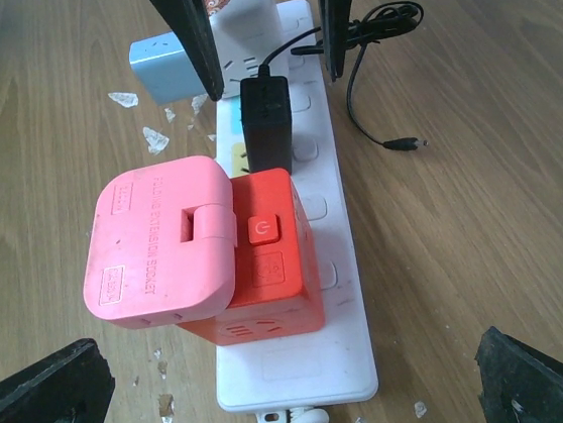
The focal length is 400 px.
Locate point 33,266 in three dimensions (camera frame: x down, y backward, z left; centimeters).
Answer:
(4.0, -29.0, 18.1)

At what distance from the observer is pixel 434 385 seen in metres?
0.200

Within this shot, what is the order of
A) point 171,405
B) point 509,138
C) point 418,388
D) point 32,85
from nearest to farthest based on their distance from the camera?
point 418,388 → point 171,405 → point 509,138 → point 32,85

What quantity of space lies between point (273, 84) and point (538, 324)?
19.1 centimetres

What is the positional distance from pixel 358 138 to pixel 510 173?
0.333 ft

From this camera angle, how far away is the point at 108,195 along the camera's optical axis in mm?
166

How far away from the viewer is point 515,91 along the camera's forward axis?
27.7 centimetres

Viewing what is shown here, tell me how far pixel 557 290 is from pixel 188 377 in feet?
0.702

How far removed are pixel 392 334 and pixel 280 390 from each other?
0.234ft

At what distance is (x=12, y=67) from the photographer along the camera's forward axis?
1.373ft

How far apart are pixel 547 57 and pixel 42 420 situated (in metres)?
0.354

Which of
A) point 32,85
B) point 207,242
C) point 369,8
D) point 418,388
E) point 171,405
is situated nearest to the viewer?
point 207,242

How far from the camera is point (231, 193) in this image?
164 mm

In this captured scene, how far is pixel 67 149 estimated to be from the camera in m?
0.341

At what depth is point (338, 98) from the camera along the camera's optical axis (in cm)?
30.7

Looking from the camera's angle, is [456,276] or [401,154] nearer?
[456,276]

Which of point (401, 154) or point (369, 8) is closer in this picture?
point (401, 154)

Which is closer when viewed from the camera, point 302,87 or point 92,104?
point 302,87

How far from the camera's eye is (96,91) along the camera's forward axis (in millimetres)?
371

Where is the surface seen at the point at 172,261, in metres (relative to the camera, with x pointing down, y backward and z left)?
(0.018, -0.144, 0.040)

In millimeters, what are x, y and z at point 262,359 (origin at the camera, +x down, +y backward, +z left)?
(74, -194, 9)

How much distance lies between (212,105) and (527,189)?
241 mm

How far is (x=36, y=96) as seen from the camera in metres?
0.386
